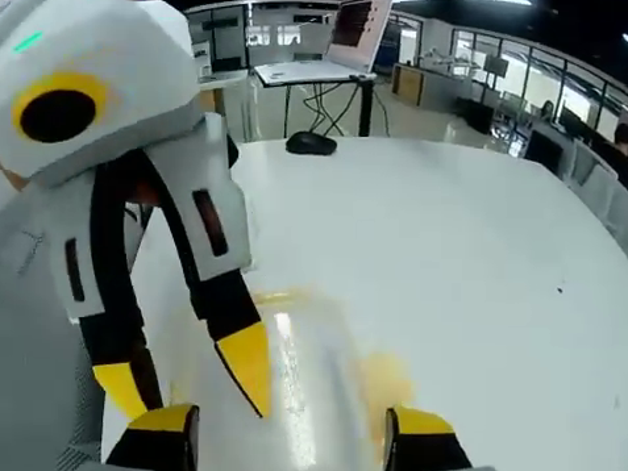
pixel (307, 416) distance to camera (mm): 182
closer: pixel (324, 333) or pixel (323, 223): pixel (324, 333)
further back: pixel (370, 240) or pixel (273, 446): pixel (370, 240)
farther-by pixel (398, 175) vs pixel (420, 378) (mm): 281
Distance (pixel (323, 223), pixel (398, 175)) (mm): 213
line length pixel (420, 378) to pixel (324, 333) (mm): 99
